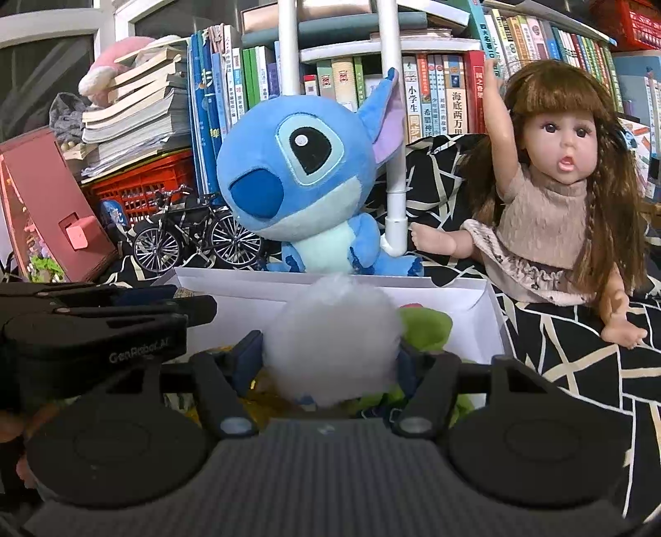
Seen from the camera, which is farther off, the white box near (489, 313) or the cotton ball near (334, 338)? white box
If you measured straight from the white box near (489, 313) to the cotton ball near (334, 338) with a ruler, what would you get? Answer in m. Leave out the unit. 0.135
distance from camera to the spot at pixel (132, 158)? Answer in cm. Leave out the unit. 32.3
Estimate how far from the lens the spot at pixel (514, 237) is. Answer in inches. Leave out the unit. 9.4
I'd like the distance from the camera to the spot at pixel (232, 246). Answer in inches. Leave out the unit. 14.0
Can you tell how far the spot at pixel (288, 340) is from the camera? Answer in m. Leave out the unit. 0.128
